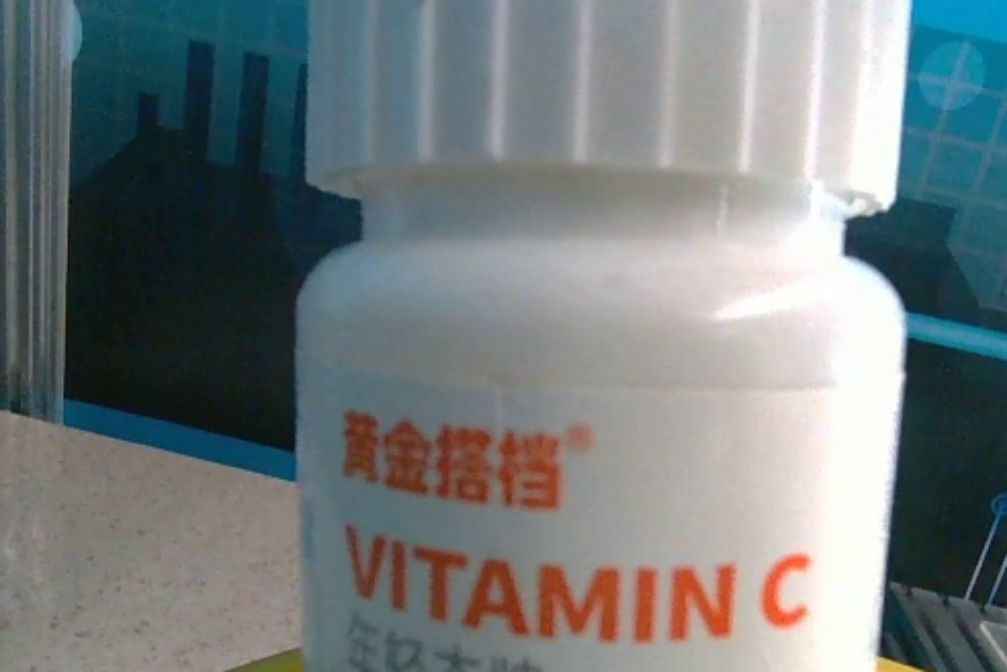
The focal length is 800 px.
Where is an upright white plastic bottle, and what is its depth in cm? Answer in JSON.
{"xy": [608, 431], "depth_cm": 4.4}
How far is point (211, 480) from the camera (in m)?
0.580
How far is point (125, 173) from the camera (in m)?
0.620
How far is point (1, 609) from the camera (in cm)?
40.7
